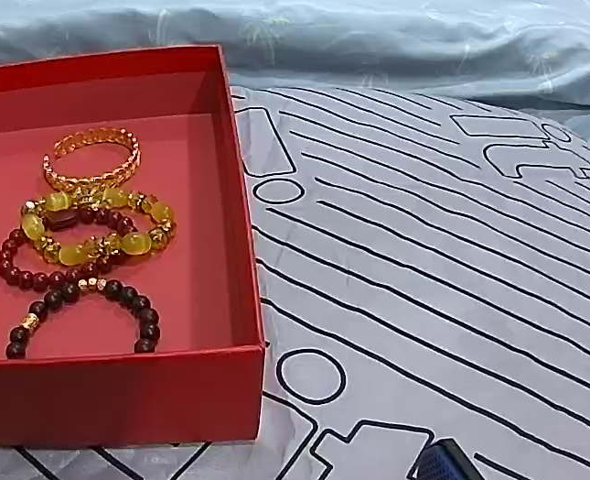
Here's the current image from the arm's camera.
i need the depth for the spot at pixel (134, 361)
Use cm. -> roughly 14.6 centimetres
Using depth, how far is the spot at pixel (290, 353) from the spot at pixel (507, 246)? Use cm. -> roughly 13.2 centimetres
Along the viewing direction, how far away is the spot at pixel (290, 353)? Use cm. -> roughly 21.7 centimetres
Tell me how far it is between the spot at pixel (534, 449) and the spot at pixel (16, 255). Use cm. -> roughly 24.2 centimetres
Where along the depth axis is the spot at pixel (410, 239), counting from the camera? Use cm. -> roughly 27.4 centimetres
